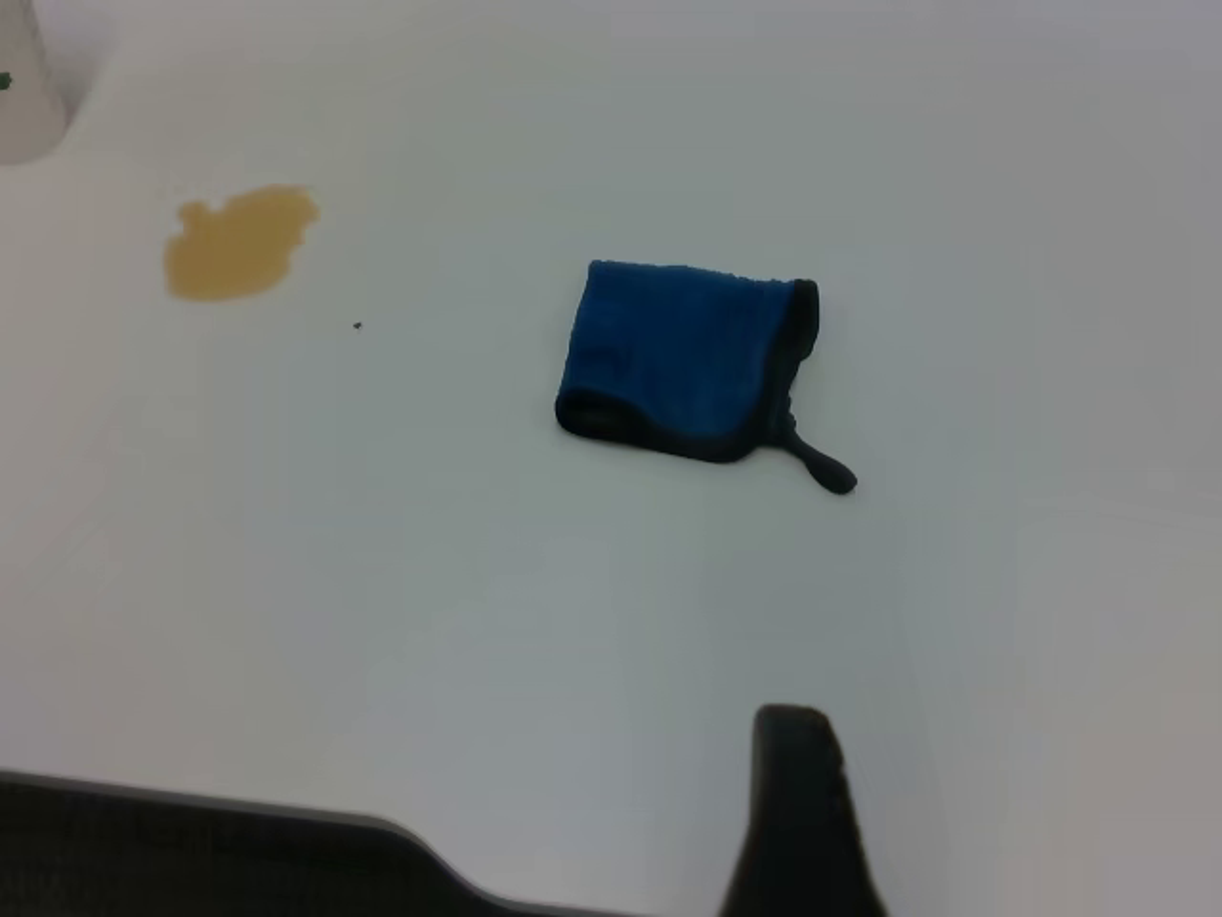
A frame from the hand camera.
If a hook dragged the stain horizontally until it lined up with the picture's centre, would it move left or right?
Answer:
Right.
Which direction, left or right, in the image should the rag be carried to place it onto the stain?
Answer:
Left.
